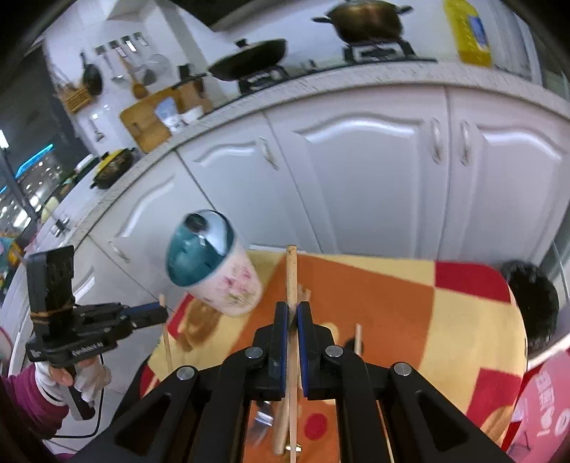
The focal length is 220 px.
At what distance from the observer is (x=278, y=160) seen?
0.60 metres

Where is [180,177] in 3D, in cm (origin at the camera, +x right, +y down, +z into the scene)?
(-43.1, -30.3, 77.2)

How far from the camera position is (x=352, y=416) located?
0.157 feet

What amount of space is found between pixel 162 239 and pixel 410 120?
875 mm

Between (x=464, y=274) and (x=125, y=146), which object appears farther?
(x=125, y=146)

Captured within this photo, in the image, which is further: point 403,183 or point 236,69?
point 236,69

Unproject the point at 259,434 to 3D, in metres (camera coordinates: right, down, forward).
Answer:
(-0.034, 0.227, 0.203)

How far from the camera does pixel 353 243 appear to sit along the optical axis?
757mm

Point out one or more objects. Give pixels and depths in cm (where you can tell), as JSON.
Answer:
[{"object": "metal utensil", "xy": [262, 424], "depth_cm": 21.4}, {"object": "cup", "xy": [213, 263]}, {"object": "chopstick", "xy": [167, 342]}, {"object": "mat", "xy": [445, 320], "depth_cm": 21.7}]

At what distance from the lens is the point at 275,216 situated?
2.690ft

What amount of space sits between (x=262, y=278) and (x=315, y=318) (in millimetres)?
130

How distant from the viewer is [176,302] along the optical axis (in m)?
0.82

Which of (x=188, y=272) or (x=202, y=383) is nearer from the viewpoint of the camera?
(x=202, y=383)

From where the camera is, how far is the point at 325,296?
31.6 centimetres

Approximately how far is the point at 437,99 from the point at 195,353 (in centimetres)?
67.1

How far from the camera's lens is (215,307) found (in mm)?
325

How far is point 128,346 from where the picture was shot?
631 mm

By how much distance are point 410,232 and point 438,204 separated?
0.463 feet
